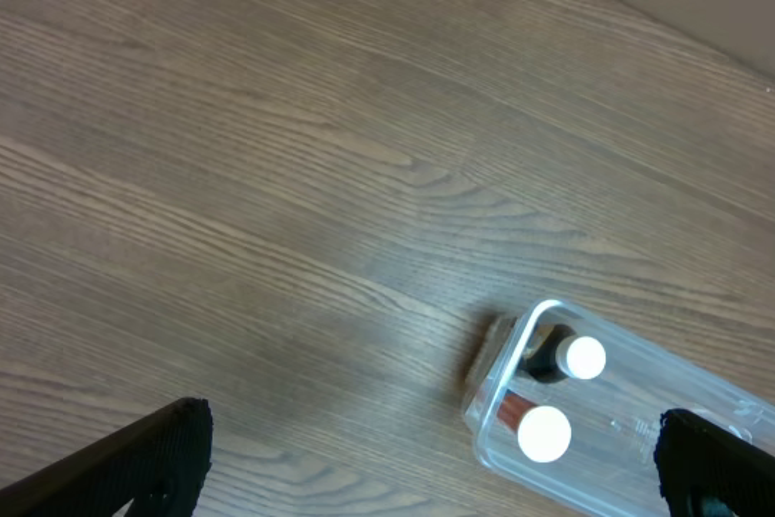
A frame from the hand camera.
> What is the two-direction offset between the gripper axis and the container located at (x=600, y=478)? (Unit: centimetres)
You'd move 15.9cm right and 30.8cm down.
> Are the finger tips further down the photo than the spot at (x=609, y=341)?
Yes.
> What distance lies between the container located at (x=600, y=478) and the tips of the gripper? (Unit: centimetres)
Estimated at 41.8cm.
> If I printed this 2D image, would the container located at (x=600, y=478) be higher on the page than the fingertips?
No.
